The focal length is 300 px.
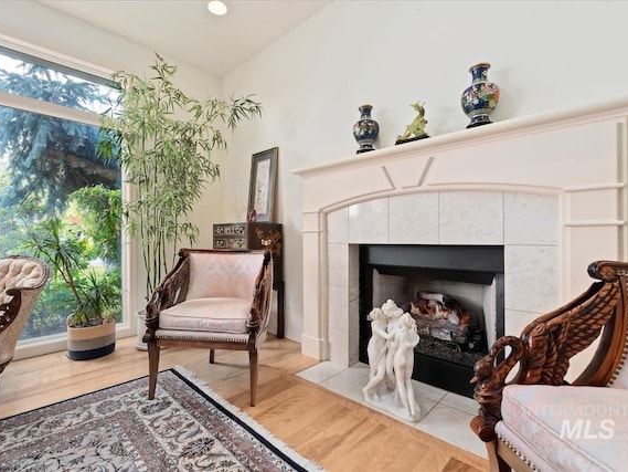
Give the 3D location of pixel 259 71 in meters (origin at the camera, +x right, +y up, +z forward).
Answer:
(-0.56, 1.69, 3.05)

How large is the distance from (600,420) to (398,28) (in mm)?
2306

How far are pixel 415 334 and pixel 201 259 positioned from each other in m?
1.49

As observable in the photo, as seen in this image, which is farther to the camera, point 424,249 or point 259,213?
point 259,213

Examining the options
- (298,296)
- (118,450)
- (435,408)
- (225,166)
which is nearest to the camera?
(118,450)

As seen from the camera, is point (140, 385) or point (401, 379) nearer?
point (401, 379)

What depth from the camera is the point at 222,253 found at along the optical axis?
2.14m

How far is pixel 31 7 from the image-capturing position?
2.30m

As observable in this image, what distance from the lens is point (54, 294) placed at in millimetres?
2441

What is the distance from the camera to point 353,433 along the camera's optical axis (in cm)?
142

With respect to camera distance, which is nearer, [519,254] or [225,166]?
[519,254]

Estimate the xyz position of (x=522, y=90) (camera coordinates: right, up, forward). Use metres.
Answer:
(1.12, 0.78, 1.63)

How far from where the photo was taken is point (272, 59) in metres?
2.92

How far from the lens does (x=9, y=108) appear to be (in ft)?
7.45

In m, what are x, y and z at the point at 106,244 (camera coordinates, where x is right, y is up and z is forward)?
(-1.92, -0.08, 2.70)

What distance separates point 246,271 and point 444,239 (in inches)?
51.3

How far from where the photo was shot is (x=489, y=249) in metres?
1.63

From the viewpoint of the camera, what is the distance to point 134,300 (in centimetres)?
282

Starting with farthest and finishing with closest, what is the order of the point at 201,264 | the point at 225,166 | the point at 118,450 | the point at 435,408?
the point at 225,166, the point at 201,264, the point at 435,408, the point at 118,450

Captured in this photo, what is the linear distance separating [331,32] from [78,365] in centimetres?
322

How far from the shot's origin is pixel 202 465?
1201mm

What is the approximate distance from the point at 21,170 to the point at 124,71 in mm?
1222

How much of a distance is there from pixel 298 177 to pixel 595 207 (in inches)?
77.6
